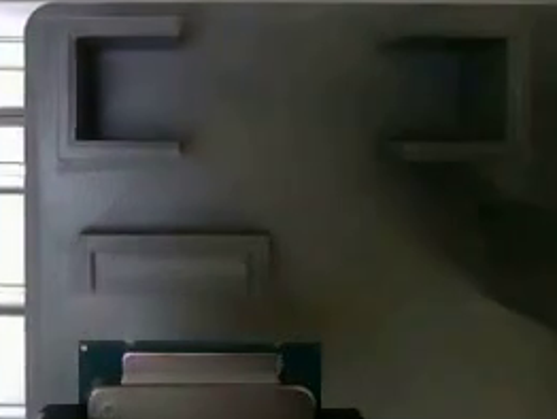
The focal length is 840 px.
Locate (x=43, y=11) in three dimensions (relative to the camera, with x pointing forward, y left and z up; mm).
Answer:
(247, 72, 61)

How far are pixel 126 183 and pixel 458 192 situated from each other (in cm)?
10.2

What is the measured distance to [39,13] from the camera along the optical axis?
0.810 feet

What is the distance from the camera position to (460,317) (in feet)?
0.906

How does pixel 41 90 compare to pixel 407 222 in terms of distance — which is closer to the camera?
pixel 41 90

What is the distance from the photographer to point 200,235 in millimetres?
260

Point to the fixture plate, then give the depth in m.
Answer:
[375,205], 0.268 m

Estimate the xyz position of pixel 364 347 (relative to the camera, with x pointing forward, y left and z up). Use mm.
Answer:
(273, -26, -43)

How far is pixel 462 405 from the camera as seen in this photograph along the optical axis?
0.920 feet

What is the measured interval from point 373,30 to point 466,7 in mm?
29

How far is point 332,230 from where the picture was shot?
0.876 ft

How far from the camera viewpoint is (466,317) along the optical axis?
277 mm

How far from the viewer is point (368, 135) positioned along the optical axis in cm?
26.5

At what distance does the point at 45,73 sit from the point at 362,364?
134 millimetres

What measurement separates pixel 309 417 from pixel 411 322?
0.137m

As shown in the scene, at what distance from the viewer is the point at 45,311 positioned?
0.834 ft
